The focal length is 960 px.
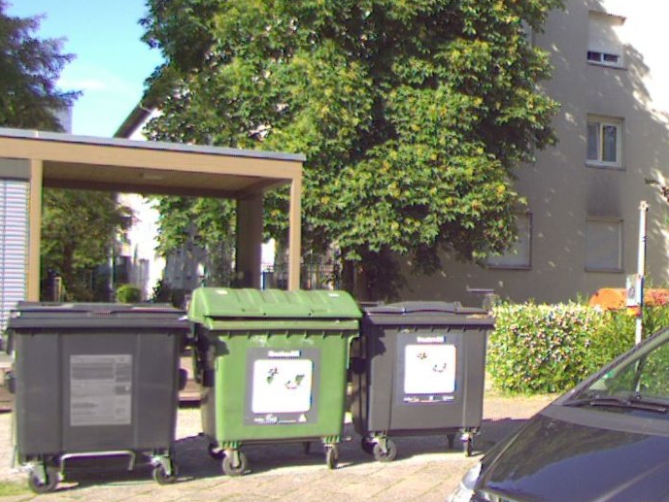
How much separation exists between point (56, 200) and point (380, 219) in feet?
59.7

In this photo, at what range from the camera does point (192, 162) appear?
1281 centimetres

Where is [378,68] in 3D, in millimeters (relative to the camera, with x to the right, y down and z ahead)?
(874, -3329, 18459)

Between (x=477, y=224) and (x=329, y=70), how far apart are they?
4.03 m

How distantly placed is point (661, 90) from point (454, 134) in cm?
1103

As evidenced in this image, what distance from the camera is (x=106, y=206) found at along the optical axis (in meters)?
31.4

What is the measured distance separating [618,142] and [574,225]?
9.34ft

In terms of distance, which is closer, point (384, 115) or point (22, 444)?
point (22, 444)

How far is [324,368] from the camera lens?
26.2 ft

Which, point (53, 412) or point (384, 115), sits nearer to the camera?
point (53, 412)

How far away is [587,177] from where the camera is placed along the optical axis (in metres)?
25.8

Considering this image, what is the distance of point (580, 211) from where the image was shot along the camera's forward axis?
25691 millimetres

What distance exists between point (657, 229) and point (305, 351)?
2092 centimetres

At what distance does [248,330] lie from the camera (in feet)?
25.5

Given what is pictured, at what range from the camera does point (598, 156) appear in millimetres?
26277

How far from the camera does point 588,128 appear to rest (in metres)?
26.2

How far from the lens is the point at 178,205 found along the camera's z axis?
2040 cm

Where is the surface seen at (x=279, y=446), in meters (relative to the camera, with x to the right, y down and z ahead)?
(-0.47, 1.67, 8.69)

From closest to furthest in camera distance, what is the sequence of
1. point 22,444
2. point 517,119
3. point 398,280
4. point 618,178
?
point 22,444, point 517,119, point 398,280, point 618,178

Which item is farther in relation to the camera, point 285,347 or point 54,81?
point 54,81

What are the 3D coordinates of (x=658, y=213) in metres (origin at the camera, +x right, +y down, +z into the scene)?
(9.30, -1.07, 26.47)

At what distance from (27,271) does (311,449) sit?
508cm

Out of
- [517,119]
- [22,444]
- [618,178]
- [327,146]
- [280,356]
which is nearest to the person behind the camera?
[22,444]
